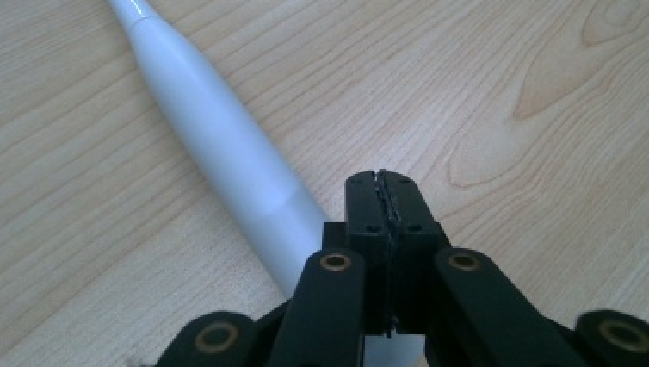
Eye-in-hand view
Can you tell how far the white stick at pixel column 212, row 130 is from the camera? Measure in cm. 12.2 cm.
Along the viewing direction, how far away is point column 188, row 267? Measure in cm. 12.8 cm.
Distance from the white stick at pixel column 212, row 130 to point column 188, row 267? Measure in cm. 4.7 cm.
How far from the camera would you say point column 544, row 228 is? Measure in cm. 13.4 cm.
